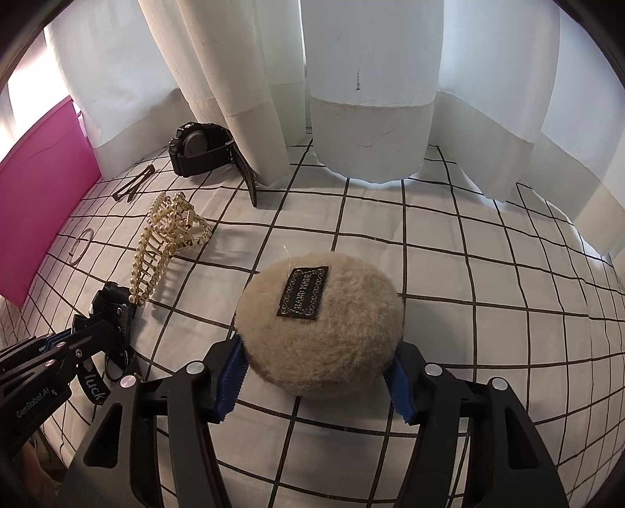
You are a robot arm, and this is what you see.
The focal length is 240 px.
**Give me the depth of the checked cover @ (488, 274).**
13.1 centimeters

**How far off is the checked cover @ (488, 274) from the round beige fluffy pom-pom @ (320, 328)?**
12.6 centimeters

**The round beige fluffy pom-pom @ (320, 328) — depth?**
8.2 centimeters

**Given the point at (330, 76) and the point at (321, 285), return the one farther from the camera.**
The point at (330, 76)

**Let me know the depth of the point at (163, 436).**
9.1 centimeters

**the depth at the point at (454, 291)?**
12.7 centimeters

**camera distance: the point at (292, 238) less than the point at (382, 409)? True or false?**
False

